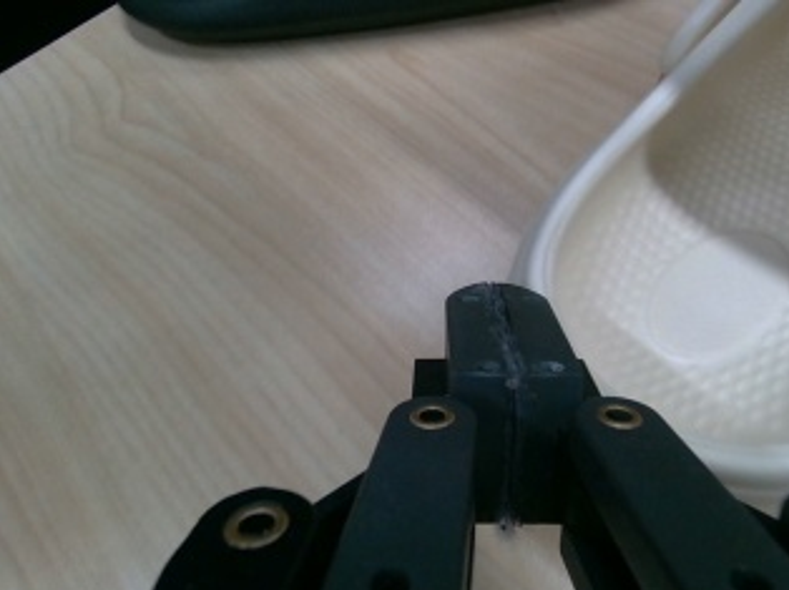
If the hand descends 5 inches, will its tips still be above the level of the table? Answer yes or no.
No

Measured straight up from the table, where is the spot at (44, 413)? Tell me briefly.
It's 0.0 inches up.

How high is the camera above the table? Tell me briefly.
It's 6.1 inches up.

